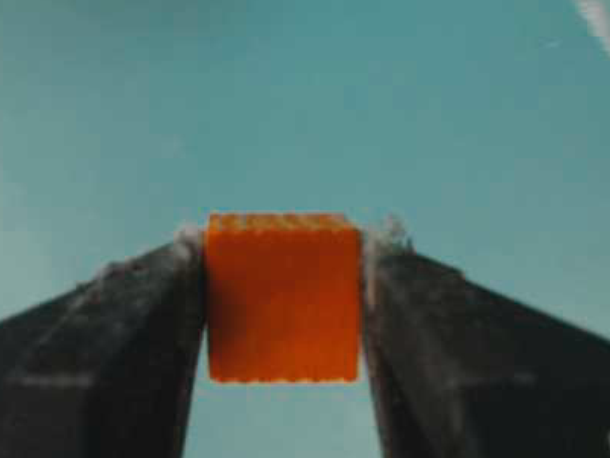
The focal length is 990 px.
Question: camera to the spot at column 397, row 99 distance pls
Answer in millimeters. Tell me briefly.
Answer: Close to 324 millimetres.

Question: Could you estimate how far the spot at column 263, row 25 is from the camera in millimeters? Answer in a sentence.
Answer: The camera is 325 millimetres from the spot at column 263, row 25.

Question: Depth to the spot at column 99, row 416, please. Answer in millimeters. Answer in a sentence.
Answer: It's roughly 89 millimetres from the lens.

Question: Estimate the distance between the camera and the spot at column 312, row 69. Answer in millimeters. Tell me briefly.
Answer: 325 millimetres, roughly.

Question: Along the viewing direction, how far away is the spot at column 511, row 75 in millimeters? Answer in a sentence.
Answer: I'd say 323 millimetres.

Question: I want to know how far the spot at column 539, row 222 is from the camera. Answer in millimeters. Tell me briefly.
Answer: 324 millimetres, roughly.

